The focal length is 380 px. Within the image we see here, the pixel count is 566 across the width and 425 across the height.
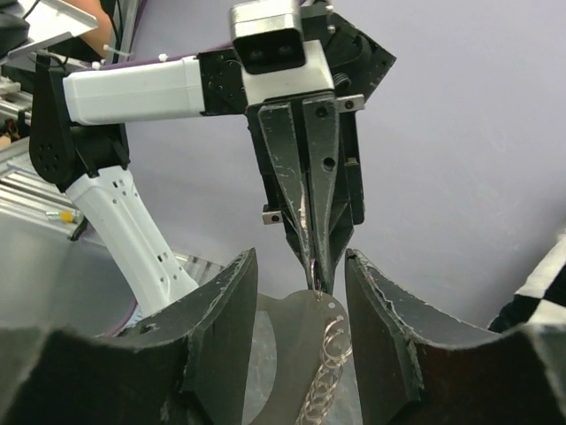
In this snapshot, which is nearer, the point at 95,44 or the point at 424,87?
the point at 95,44

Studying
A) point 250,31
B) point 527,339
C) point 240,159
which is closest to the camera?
point 527,339

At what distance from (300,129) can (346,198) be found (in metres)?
0.06

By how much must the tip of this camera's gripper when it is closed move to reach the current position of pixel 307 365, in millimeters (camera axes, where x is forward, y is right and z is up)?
(58, 6, -66)

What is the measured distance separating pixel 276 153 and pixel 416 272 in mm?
655

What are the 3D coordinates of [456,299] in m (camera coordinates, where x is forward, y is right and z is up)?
(0.831, 0.389, -0.195)

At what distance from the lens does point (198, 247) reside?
0.81 metres

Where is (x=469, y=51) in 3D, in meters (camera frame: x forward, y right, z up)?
(0.621, 0.313, 0.270)

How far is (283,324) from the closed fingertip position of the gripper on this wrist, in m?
0.09

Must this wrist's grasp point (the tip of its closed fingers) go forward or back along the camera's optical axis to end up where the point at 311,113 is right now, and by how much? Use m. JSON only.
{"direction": "forward", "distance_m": 0.090}

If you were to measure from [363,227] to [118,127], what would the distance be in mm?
484

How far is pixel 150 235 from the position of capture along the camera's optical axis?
1.578 ft

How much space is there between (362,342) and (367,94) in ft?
0.84

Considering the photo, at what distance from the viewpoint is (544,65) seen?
0.62 m

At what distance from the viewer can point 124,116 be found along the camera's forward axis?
403 millimetres

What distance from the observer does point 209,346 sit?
2.83 inches

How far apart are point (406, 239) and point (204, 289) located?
0.73 metres

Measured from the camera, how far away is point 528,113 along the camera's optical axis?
657 millimetres

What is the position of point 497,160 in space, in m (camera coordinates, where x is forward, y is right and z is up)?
(0.696, 0.405, 0.098)

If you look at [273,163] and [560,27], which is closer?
[273,163]

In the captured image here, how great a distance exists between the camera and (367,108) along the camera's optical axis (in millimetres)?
670

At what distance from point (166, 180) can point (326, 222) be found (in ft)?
1.90

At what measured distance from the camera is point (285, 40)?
0.22 metres

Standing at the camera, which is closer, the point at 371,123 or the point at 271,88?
the point at 271,88

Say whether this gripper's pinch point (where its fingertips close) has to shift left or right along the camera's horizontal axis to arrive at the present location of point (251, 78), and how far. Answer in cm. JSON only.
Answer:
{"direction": "left", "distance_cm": 2.8}

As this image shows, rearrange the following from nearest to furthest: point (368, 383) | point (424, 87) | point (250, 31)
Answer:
point (368, 383), point (250, 31), point (424, 87)

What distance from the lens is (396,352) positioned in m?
0.06
